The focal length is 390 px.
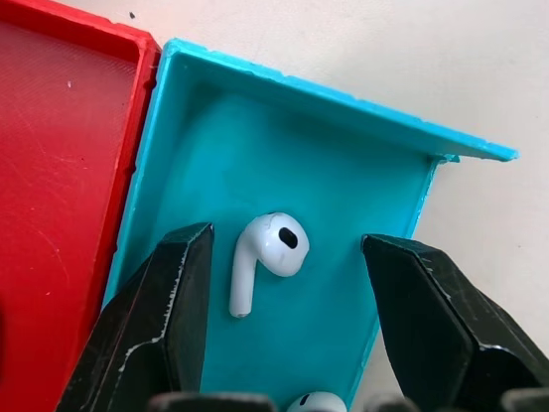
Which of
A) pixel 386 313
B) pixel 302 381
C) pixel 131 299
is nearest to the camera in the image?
pixel 131 299

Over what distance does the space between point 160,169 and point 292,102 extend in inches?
1.32

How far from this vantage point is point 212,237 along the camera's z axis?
0.100 m

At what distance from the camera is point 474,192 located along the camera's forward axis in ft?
0.370

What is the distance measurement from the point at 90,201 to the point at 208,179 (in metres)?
0.031

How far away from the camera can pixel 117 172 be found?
0.265ft

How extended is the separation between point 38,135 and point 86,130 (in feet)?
0.040

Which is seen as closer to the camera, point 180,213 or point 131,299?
point 131,299

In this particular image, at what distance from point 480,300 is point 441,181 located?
51mm

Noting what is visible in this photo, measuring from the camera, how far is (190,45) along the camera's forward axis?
0.237 feet

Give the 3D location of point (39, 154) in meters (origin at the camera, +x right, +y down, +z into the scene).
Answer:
(-0.059, -0.013, 0.096)

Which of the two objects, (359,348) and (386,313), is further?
(359,348)

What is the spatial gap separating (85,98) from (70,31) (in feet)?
0.055

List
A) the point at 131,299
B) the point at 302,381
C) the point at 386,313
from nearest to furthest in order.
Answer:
the point at 131,299 → the point at 386,313 → the point at 302,381

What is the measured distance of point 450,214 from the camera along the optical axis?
112 millimetres

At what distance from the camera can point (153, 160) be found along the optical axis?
79mm

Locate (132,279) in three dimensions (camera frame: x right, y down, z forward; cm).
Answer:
(-2.6, 1.4, 7.2)

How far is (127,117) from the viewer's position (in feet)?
0.260

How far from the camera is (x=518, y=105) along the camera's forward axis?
11.3cm

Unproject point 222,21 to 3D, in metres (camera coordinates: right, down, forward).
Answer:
(-0.013, -0.048, 0.102)

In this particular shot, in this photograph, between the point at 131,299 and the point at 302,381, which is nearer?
the point at 131,299

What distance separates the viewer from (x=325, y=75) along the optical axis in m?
0.106

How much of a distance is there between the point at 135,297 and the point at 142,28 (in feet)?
0.227
